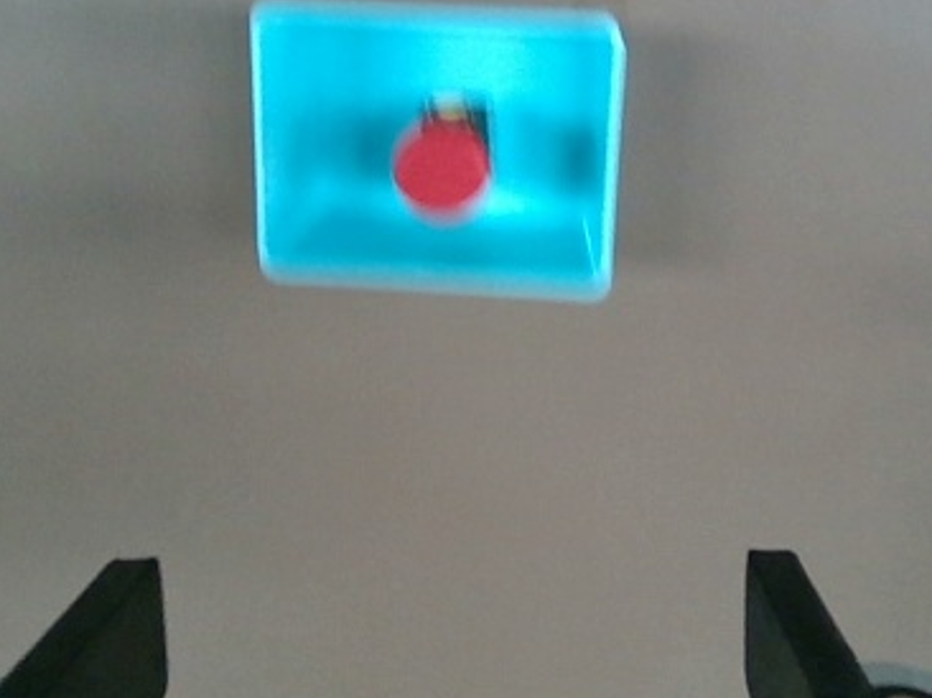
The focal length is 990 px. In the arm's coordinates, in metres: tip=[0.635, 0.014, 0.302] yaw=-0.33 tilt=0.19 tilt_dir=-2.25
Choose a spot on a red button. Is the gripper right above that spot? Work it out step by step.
Red button: at (444, 161)
Going straight down, the gripper lands at: (543, 161)
Gap right in the picture ≈ -0.035 m
Gap up in the picture ≈ 0.018 m
Picture right, in the arm's axes = (cos(yaw), sin(yaw)) = (cos(-0.33), sin(-0.33)) = (0.946, -0.324)
Picture up, in the arm's axes = (-sin(yaw), cos(yaw)) = (0.324, 0.946)
Move = gap right · picture right + gap up · picture up = -0.035 · (0.946, -0.324) + 0.018 · (0.324, 0.946) = (-0.027, 0.028) m
Target = tip + move = (0.635, 0.014) + (-0.027, 0.028) = (0.608, 0.042) m
Distance to move = √((-0.027)² + 0.028²) = 0.039 m
Lined up (within 0.02 m)? 0.039 ≥ 0.02, so no
